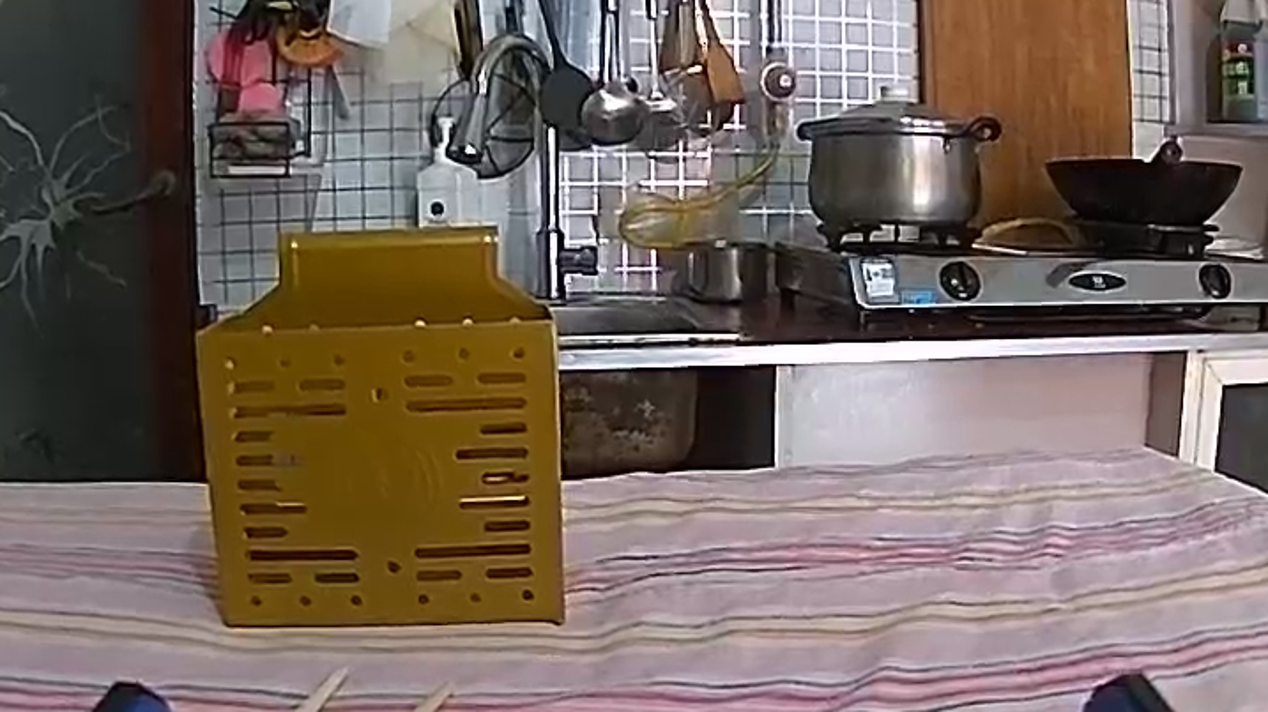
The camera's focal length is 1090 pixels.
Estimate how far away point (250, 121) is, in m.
1.569
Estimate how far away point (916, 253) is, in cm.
136.5
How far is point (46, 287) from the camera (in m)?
1.702
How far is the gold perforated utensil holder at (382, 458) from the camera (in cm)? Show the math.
Real size ≈ 15.3 cm
Edges: (202, 432), (560, 424)
Size in the image = √((560 - 202)² + (432 - 424)²) = 358 px
Depth = focal length × real size / size in the image = 1090 × 15.3 / 358 = 46.6 cm
